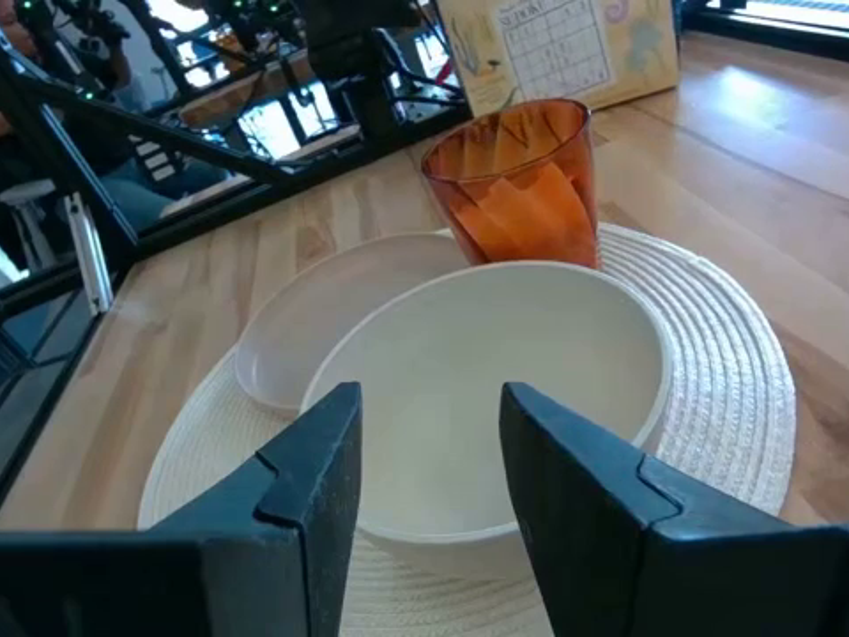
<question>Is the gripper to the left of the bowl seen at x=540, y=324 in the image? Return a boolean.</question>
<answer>True</answer>
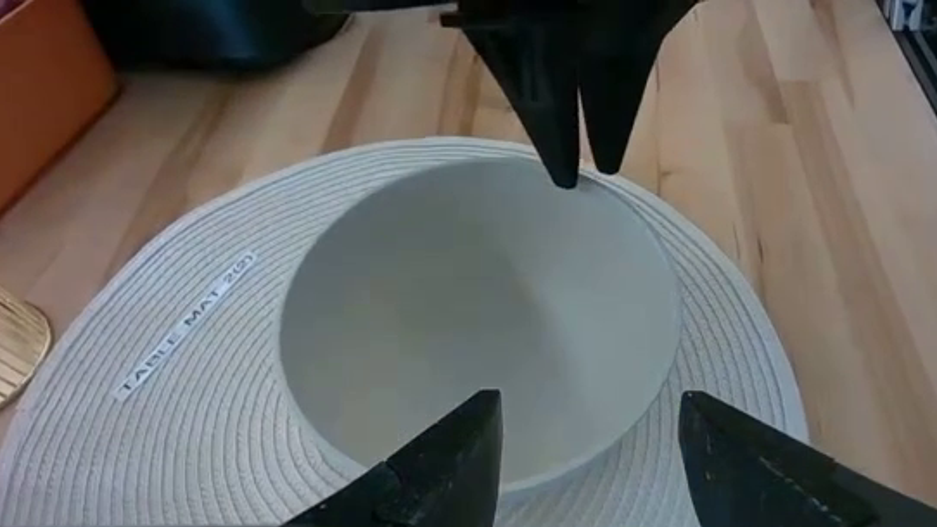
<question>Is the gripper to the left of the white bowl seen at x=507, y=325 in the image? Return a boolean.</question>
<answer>False</answer>
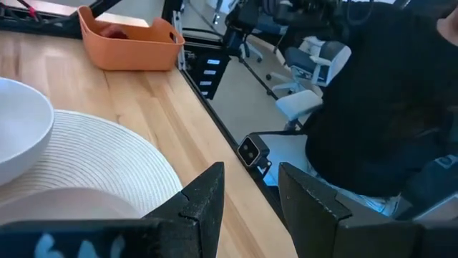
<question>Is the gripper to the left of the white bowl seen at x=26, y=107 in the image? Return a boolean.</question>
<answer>False</answer>
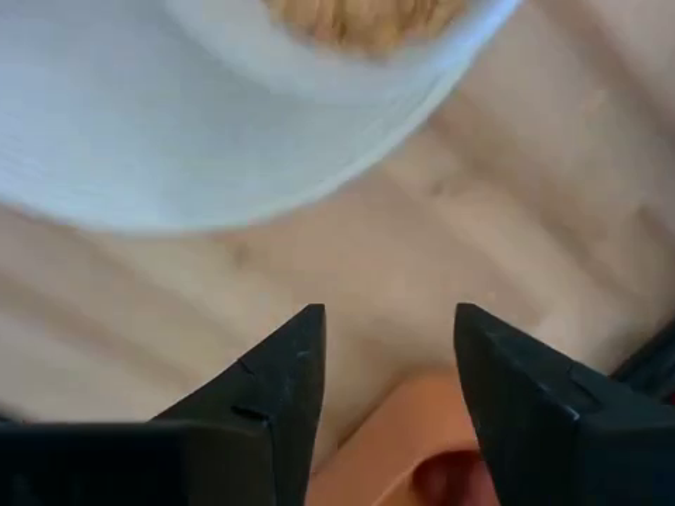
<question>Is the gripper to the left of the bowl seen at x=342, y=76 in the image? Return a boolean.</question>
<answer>False</answer>
